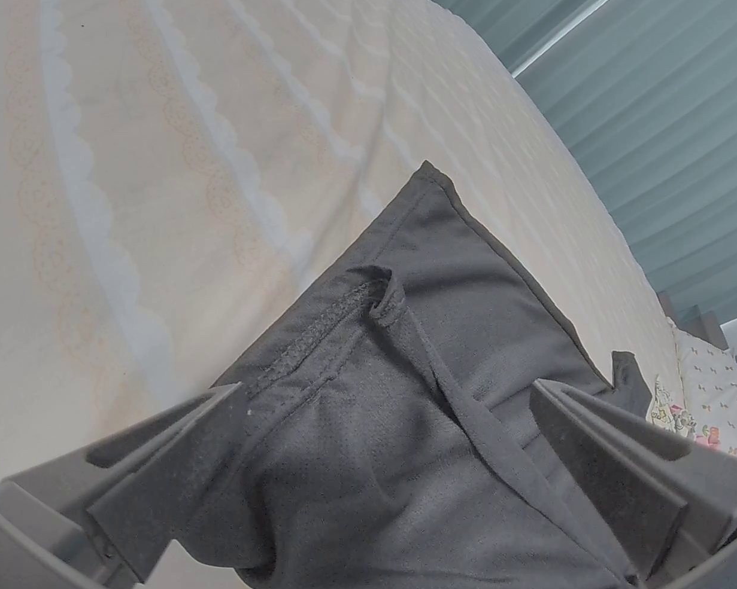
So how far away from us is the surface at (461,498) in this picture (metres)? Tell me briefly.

Approximately 0.147 m.

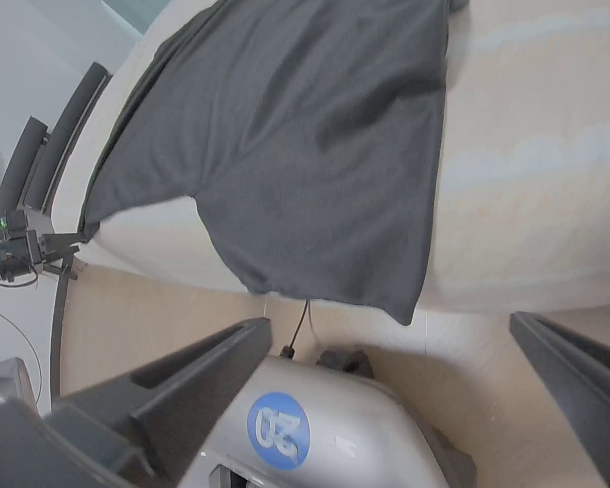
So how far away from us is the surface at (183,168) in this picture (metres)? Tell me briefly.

Approximately 0.238 m.

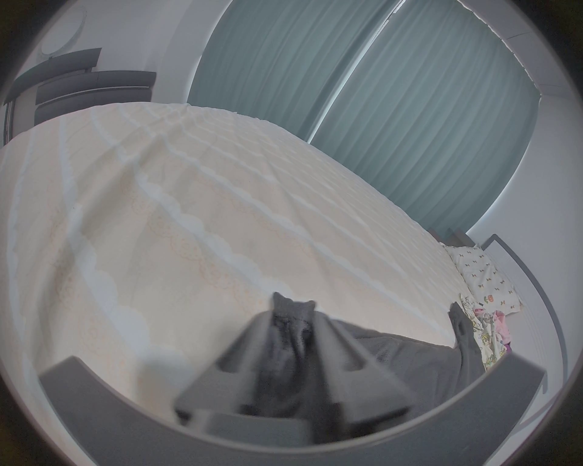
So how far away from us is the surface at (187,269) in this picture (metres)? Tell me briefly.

Approximately 0.088 m.

